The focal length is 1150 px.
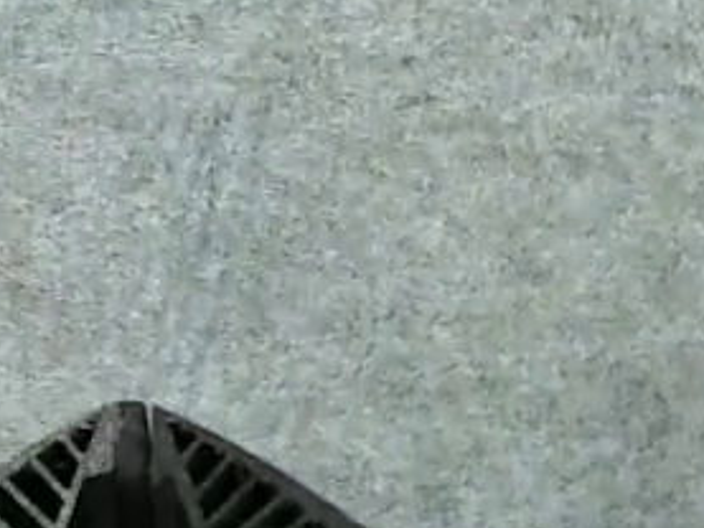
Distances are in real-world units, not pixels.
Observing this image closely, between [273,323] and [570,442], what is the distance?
8.3 cm

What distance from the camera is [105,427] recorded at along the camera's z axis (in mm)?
128

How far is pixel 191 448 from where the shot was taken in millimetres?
123

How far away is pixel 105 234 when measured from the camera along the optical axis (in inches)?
13.11

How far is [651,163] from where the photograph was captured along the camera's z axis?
32.7cm

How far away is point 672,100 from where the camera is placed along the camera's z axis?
1.093ft

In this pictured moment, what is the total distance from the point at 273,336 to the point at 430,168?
6.5cm

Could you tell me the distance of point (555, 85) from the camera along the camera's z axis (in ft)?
1.11

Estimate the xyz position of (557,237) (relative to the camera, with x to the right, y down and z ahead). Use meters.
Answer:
(0.055, -0.007, 0.323)

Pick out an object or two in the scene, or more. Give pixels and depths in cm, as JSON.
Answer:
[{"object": "counter", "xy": [250, 6], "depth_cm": 35.3}]

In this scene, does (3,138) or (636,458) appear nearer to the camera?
(636,458)

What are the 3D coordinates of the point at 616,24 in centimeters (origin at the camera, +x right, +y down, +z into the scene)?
(7.4, -6.8, 34.2)

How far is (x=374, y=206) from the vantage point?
1.080 ft

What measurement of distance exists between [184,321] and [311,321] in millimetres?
36

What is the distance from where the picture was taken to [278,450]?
310mm

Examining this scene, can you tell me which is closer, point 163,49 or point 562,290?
point 562,290
